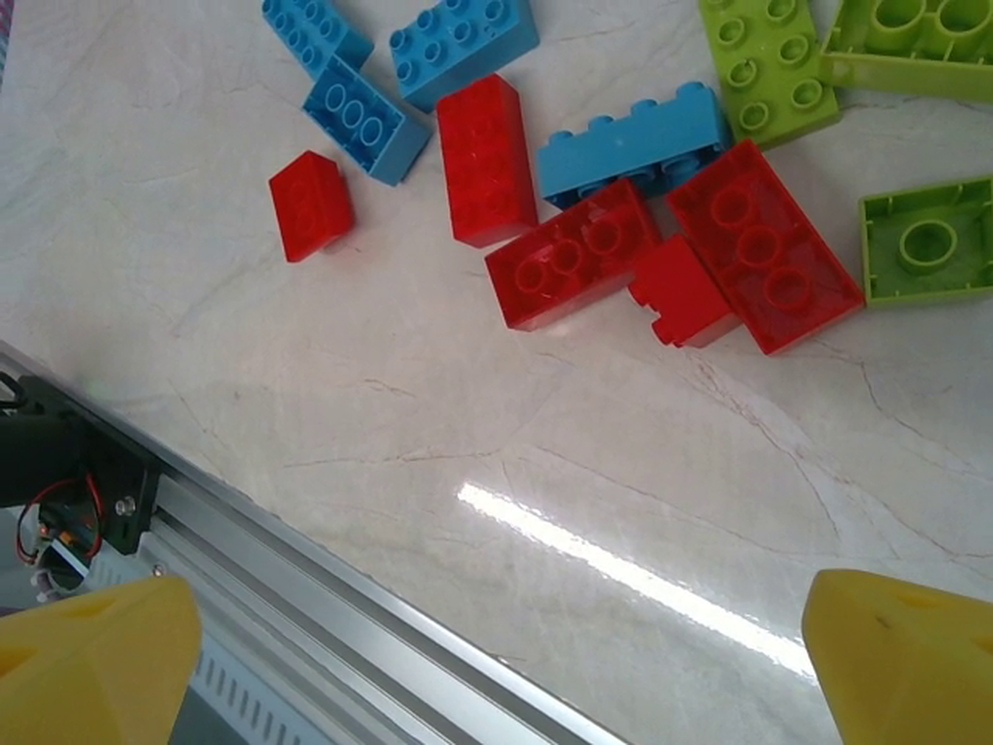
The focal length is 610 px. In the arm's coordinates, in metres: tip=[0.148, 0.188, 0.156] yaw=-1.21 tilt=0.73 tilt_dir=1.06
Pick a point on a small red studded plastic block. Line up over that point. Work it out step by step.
Small red studded plastic block: pixel (781, 278)
Going straight down, the gripper lands at: (701, 496)
Offset right in the image ≈ 0.031 m
Offset up in the image ≈ 0.072 m
Image right, in the arm's axes = (cos(yaw), sin(yaw)) = (cos(-1.21), sin(-1.21)) = (0.353, -0.936)
Image up, in the arm's axes = (-sin(yaw), cos(yaw)) = (0.936, 0.353)
Move = offset right × image right + offset up × image up = 0.031 × (0.353, -0.936) + 0.072 × (0.936, 0.353) = (0.078, -0.004) m
New position = tip + move = (0.148, 0.188) + (0.078, -0.004) = (0.226, 0.184) m
Distance to move = √(0.078² + (-0.004)²) = 0.078 m
Lined up to begin with (within 0.02 m)? 0.078 ≥ 0.02, so no
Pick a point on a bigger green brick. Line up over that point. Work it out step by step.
Bigger green brick: pixel (919, 47)
Going straight down, the gripper lands at: (701, 496)
Offset right in the image ≈ 0.071 m
Offset up in the image ≈ 0.136 m
Image right, in the arm's axes = (cos(yaw), sin(yaw)) = (cos(-1.21), sin(-1.21)) = (0.353, -0.936)
Image up, in the arm's axes = (-sin(yaw), cos(yaw)) = (0.936, 0.353)
Move = offset right × image right + offset up × image up = 0.071 × (0.353, -0.936) + 0.136 × (0.936, 0.353) = (0.152, -0.018) m
New position = tip + move = (0.148, 0.188) + (0.152, -0.018) = (0.300, 0.170) m
Distance to move = √(0.152² + (-0.018)²) = 0.153 m
Lined up to begin with (within 0.02 m)? 0.153 ≥ 0.02, so no
